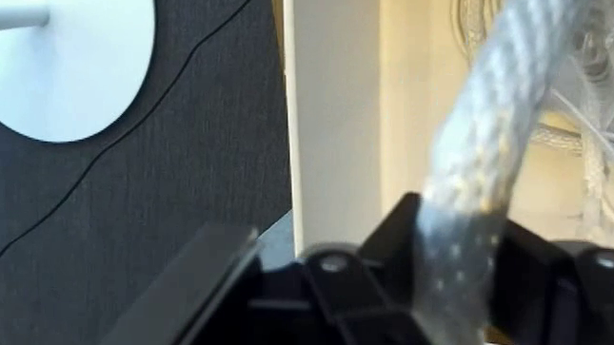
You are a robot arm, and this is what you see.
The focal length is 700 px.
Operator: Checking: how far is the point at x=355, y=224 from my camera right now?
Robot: 52.9 centimetres
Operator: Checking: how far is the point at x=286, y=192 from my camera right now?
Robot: 145.9 centimetres
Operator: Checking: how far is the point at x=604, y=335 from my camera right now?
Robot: 9.8 centimetres
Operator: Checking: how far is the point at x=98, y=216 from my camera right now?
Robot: 165.5 centimetres
